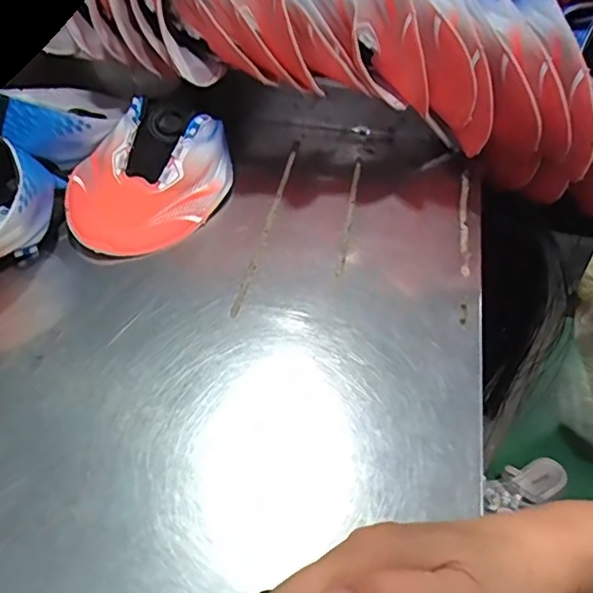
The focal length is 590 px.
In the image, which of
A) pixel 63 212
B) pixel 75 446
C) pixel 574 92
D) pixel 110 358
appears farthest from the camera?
pixel 63 212

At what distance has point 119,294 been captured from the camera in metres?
0.52

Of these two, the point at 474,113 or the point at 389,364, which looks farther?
the point at 474,113

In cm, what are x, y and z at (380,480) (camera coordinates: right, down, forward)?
(5.8, 12.7, 41.0)

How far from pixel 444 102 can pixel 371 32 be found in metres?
0.10

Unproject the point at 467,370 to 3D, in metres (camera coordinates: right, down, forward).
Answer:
(0.136, 0.059, 0.474)

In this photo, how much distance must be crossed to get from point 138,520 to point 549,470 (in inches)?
40.32

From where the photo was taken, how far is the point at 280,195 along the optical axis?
613 mm

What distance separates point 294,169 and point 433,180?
150 millimetres

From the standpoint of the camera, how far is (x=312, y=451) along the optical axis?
425 mm

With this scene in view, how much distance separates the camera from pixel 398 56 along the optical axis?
0.56 metres

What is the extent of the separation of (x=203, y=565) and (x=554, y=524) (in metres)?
0.21

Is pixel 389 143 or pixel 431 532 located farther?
pixel 389 143

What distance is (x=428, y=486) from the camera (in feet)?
1.34

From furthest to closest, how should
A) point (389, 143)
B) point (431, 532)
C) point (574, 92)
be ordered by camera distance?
1. point (389, 143)
2. point (574, 92)
3. point (431, 532)

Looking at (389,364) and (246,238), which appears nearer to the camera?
(389,364)

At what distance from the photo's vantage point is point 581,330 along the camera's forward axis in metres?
0.97

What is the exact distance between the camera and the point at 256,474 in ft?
1.34

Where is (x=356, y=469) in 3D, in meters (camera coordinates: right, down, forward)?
(0.042, 0.121, 0.414)

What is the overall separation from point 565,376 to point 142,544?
44.95 inches

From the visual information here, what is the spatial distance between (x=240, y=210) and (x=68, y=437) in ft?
0.91

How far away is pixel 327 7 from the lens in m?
0.55

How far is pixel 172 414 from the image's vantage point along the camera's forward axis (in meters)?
0.44
